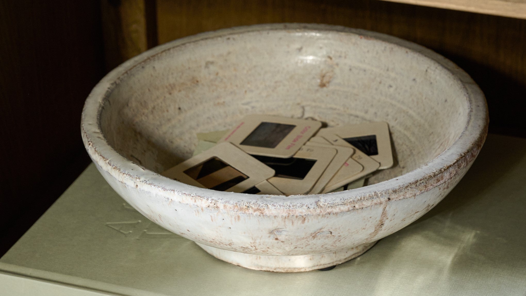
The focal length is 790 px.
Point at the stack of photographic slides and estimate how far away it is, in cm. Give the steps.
Location: (285, 157)
Edge pixels: (162, 173), (389, 150)
Apparent size = sqrt((389 - 162)^2 + (173 - 150)^2) = 228 px
True size ≈ 15.0 cm
Depth = focal length * true size / apparent size = 790 * 15.0 / 228 = 52.0 cm
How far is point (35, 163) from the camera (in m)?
0.572
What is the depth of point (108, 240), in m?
0.481
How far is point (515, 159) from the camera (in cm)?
54.9
